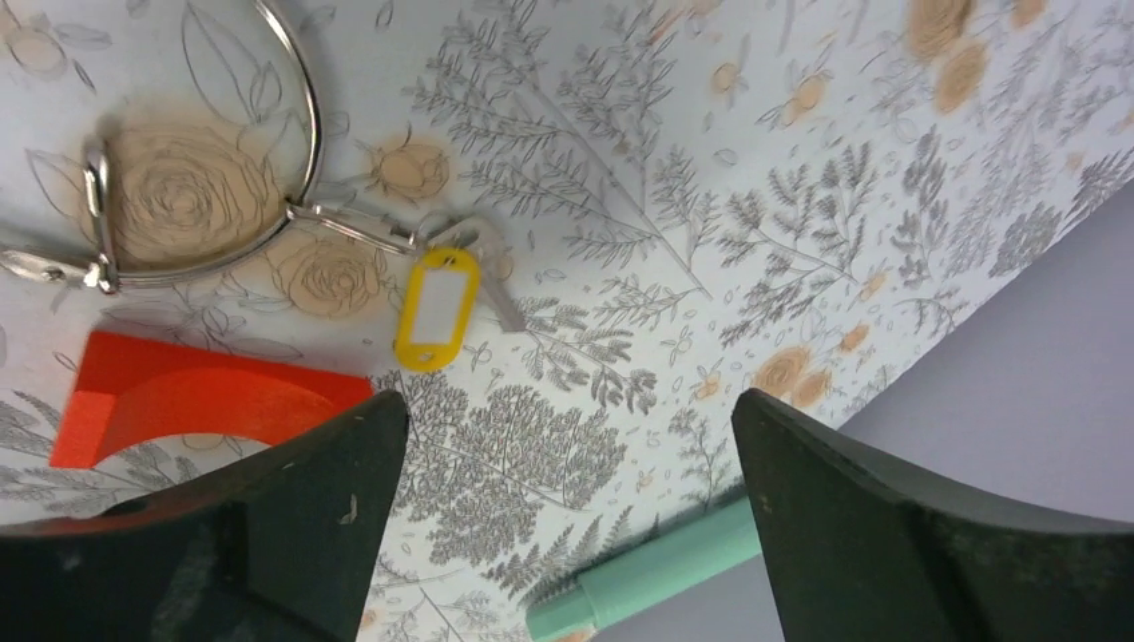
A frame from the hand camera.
Operator: If you nudge a selection box from the silver key at pixel (x=470, y=234) to the red block at pixel (x=159, y=388) on this image using arrow keys, do you press left or right?
Robot: left
Operator: If the red block at pixel (x=159, y=388) were shoved sideways into the yellow tag at pixel (x=447, y=270), which side of the red block at pixel (x=159, y=388) would take the hit, right or left, as the camera sees it?
Robot: right
